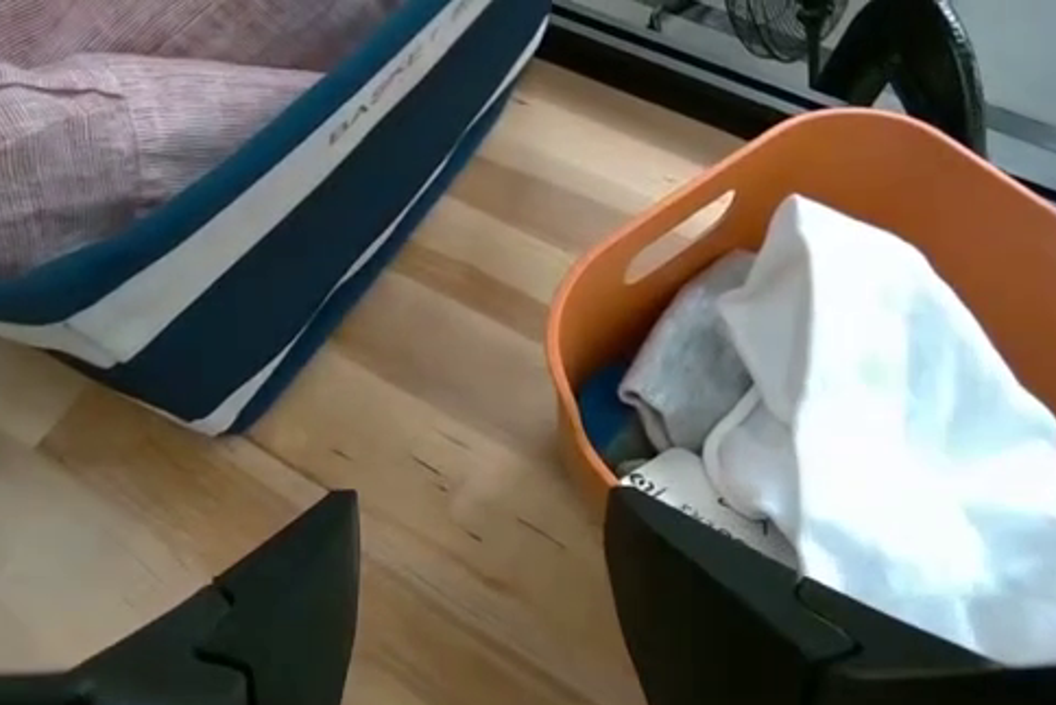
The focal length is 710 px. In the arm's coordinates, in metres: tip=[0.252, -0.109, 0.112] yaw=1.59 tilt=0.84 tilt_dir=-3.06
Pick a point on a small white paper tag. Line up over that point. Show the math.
Small white paper tag: at (670, 479)
Where the gripper would land: (489, 639)
Gap right in the picture ~ 0.052 m
Gap up in the picture ~ 0.036 m
Picture right, in the arm's axes = (cos(yaw), sin(yaw)) = (cos(1.59), sin(1.59)) = (-0.019, 1.000)
Picture up, in the arm's axes = (-sin(yaw), cos(yaw)) = (-1.000, -0.019)
Move = gap right * picture right + gap up * picture up = 0.052 * (-0.019, 1.000) + 0.036 * (-1.000, -0.019) = (-0.037, 0.051) m
Target = tip + move = (0.252, -0.109) + (-0.037, 0.051) = (0.215, -0.058) m
Length of the move = sqrt((-0.037)**2 + 0.051**2) = 0.063 m
Lined up to begin with (within 0.02 m)? 0.063 >= 0.02, so no
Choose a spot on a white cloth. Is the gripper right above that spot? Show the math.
White cloth: at (884, 446)
Where the gripper would land: (489, 639)
Gap right in the picture ~ 0.104 m
Gap up in the picture ~ 0.038 m
Picture right, in the arm's axes = (cos(yaw), sin(yaw)) = (cos(1.59), sin(1.59)) = (-0.019, 1.000)
Picture up, in the arm's axes = (-sin(yaw), cos(yaw)) = (-1.000, -0.019)
Move = gap right * picture right + gap up * picture up = 0.104 * (-0.019, 1.000) + 0.038 * (-1.000, -0.019) = (-0.040, 0.103) m
Target = tip + move = (0.252, -0.109) + (-0.040, 0.103) = (0.212, -0.006) m
Length of the move = sqrt((-0.040)**2 + 0.103**2) = 0.110 m
Lined up (within 0.02 m)? 0.110 >= 0.02, so no
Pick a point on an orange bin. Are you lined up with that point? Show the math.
Orange bin: at (871, 162)
Where the gripper would land: (489, 639)
Gap right in the picture ~ 0.122 m
Gap up in the picture ~ 0.128 m
Picture right, in the arm's axes = (cos(yaw), sin(yaw)) = (cos(1.59), sin(1.59)) = (-0.019, 1.000)
Picture up, in the arm's axes = (-sin(yaw), cos(yaw)) = (-1.000, -0.019)
Move = gap right * picture right + gap up * picture up = 0.122 * (-0.019, 1.000) + 0.128 * (-1.000, -0.019) = (-0.130, 0.120) m
Target = tip + move = (0.252, -0.109) + (-0.130, 0.120) = (0.122, 0.011) m
Length of the move = sqrt((-0.130)**2 + 0.120**2) = 0.177 m
Lined up (within 0.02 m)? 0.177 >= 0.02, so no
